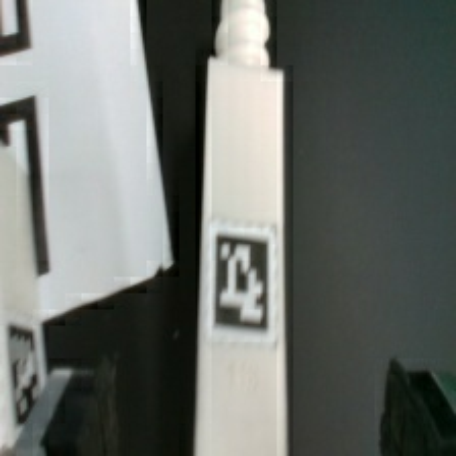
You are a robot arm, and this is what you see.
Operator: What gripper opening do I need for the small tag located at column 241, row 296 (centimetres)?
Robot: 2.4 centimetres
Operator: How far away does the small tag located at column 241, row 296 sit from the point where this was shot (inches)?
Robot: 4.6 inches
